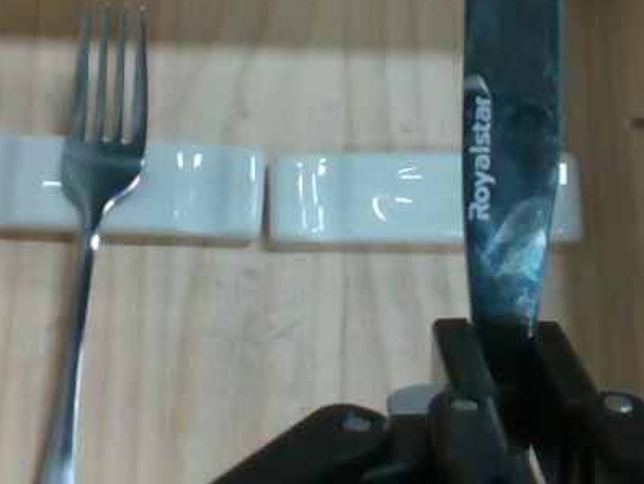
What's the z-distance of the steel table knife @ (x=512, y=100) from the camera? [centimeters] Just the number.
17.0
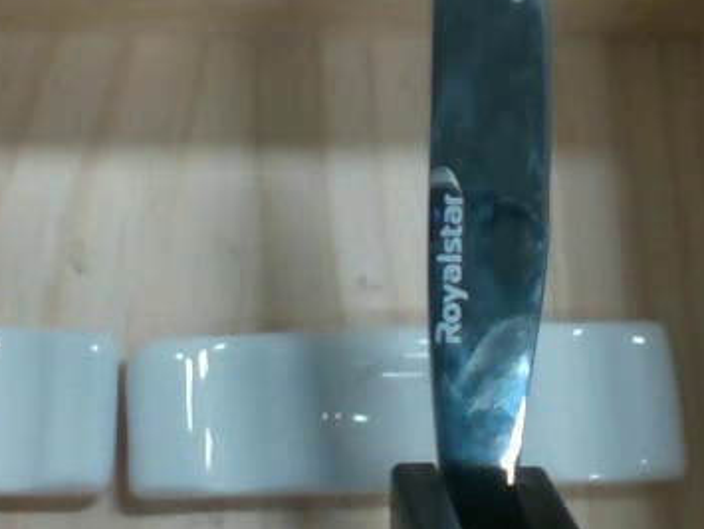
What's the z-distance of the steel table knife @ (x=490, y=220) from the camera? [centimeters] Just the number.
17.4
